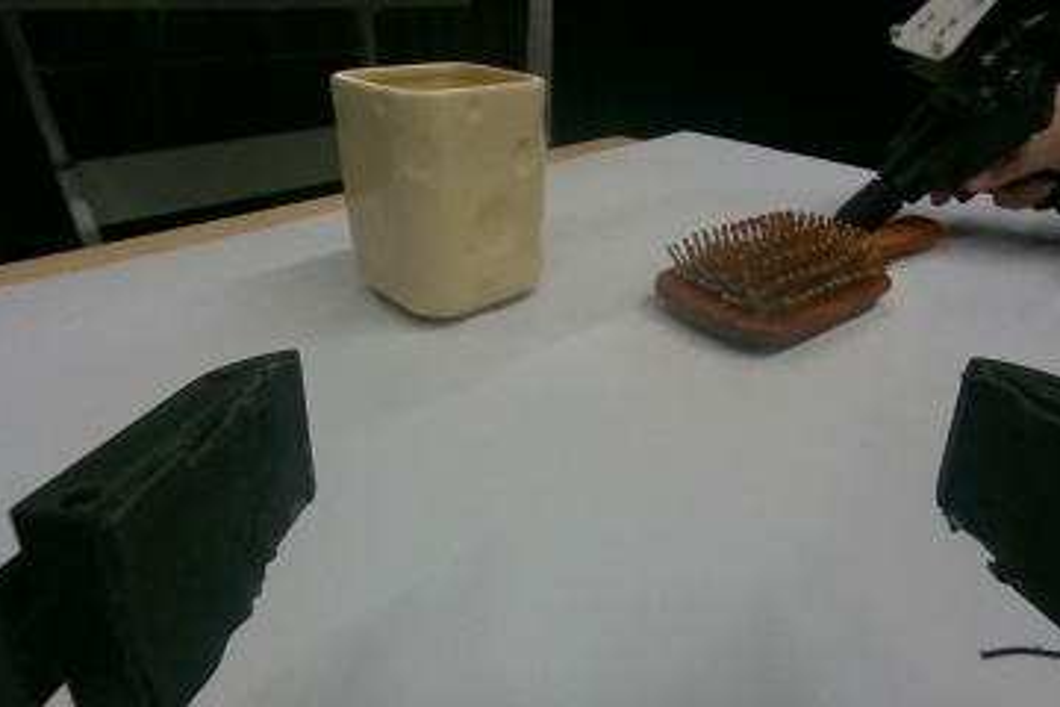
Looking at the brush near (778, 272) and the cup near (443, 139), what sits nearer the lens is the cup.
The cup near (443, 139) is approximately 9.7 cm in width.
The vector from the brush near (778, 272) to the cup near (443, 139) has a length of 17.2 cm.
